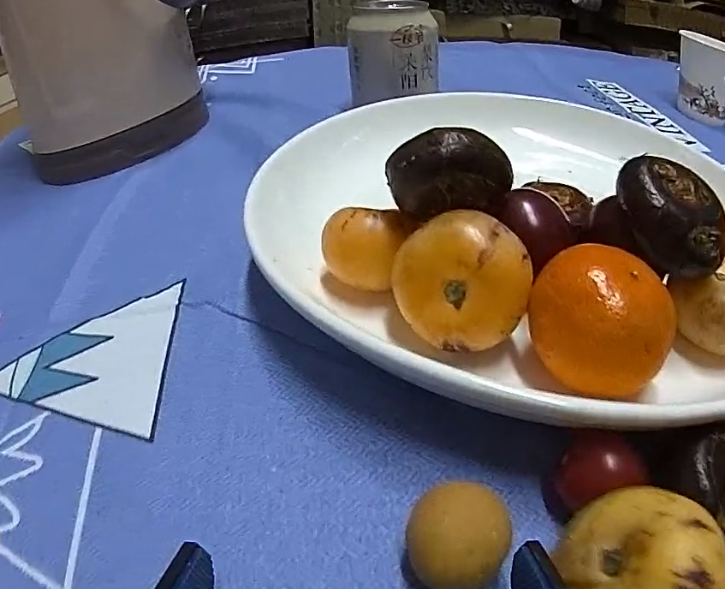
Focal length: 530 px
> Estimate depth: the white plate at (x=294, y=233). Use centimeters. Digits only.
22.1
> Determine the distance from the paper cup at (x=710, y=78) to the white plate at (x=294, y=233). Use centimeters. Digits only.
43.2
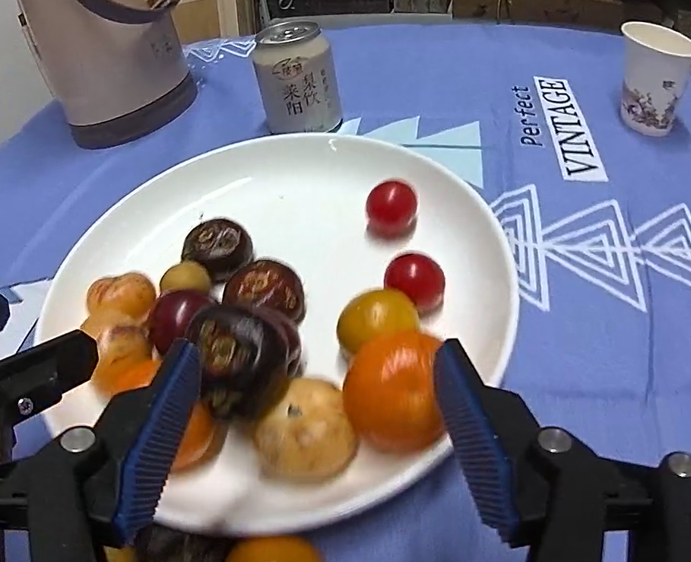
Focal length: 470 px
> Estimate depth: the yellow tomato at (x=378, y=318). Use centimeters. Digits only.
19.7
> Determine the distance from the spot at (x=317, y=93) to the yellow tomato at (x=378, y=318). Use centimeters. Digits only.
22.5
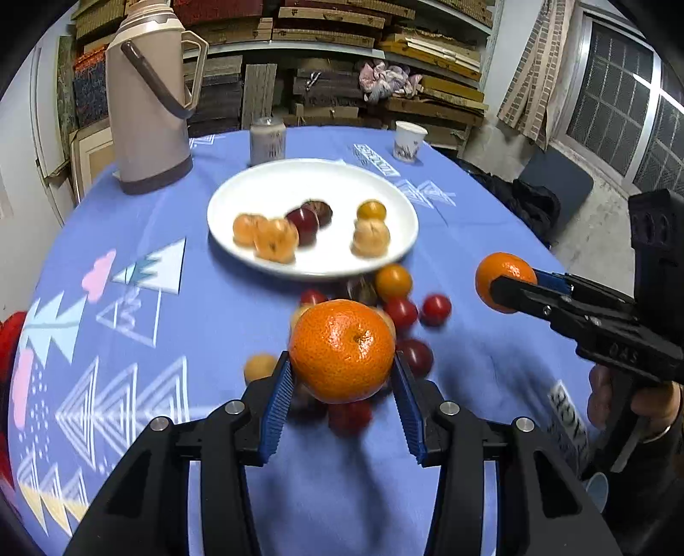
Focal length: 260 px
> Estimate depth: the white plate at (x=278, y=188). Use centimeters. Digits only.
36.2
> Determine the distance from the white plate at (x=278, y=188) to the bench at (x=491, y=367). Use centimeters. Digits only.
36.1
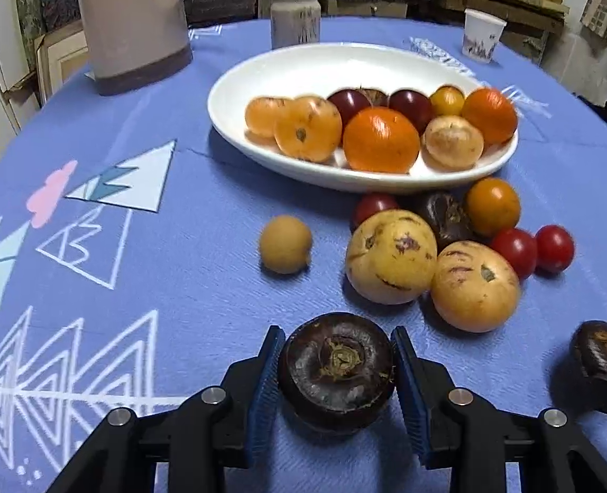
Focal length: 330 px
> Estimate depth: the woven blue cloth at (x=210, y=294). Use centimeters. Digits only.
16.5
> Determine the distance from the dark fruit at (x=337, y=368) to the woven blue cloth at (x=210, y=294). Use centimeters. Digits only.
9.0
